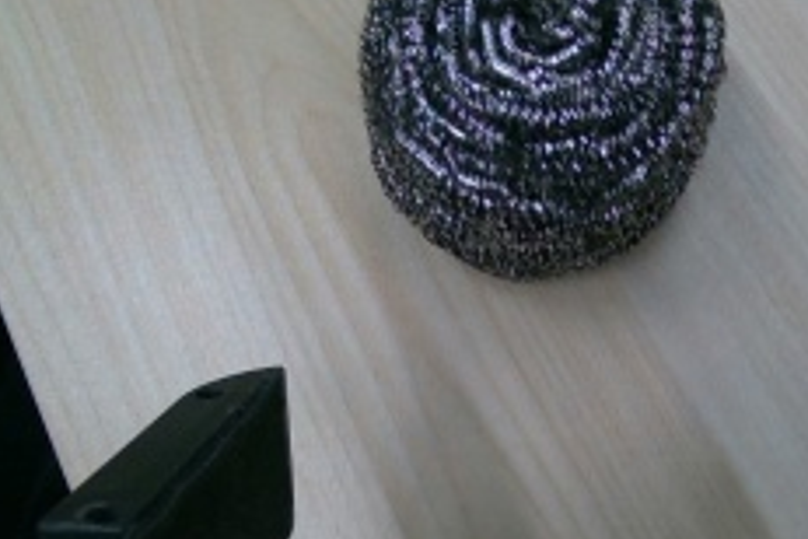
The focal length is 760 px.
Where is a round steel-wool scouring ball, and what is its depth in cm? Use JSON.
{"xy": [547, 33], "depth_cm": 10.8}
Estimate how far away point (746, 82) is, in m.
0.147
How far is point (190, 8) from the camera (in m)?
0.159
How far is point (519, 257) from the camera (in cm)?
12.5
